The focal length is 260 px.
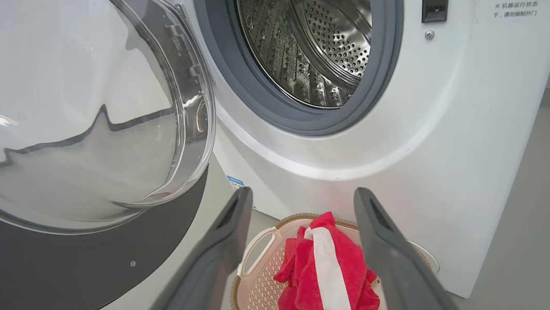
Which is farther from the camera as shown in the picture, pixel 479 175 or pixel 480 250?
pixel 480 250

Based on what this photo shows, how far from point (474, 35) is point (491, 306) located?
0.438 m

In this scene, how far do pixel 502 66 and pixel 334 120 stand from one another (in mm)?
200

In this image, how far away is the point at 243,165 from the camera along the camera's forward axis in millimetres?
585

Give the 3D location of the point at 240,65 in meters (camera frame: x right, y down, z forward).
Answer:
(-0.063, -0.162, 0.463)

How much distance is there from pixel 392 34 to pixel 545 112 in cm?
80.3

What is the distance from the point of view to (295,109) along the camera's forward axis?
453 millimetres

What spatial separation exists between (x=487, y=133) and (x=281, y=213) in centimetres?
45.7

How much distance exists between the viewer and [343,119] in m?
0.349

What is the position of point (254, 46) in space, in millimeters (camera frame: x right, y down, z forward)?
(-39, -211, 494)

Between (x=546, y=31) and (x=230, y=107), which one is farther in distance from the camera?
(x=230, y=107)

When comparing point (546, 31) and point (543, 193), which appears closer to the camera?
point (546, 31)

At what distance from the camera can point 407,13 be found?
0.227 metres

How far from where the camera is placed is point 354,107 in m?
0.322

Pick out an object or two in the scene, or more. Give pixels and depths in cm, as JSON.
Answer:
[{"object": "clothes", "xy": [326, 274], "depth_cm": 32.6}]

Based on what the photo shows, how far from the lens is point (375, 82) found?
11.24 inches

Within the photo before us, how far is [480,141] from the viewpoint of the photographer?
235 millimetres

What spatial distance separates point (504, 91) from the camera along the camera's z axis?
0.652ft
